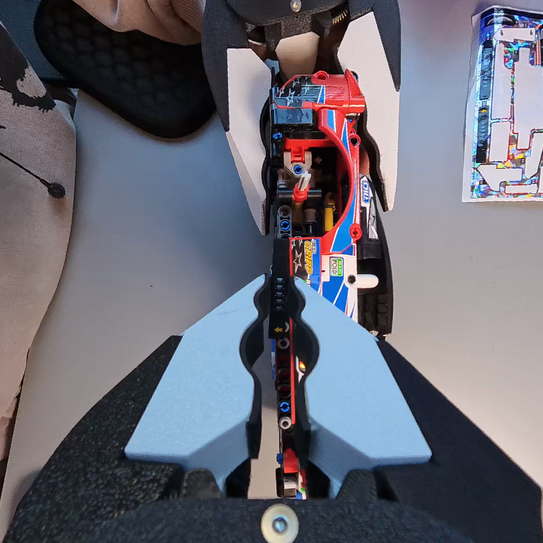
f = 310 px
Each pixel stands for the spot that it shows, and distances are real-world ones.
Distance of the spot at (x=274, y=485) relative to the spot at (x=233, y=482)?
3.8 centimeters.
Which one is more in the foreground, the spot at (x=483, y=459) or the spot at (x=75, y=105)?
The spot at (x=483, y=459).
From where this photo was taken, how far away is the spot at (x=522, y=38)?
28.6 centimeters.
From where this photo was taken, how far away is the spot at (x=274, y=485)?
25.9 centimeters.
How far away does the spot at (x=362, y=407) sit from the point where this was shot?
6.9 centimeters.
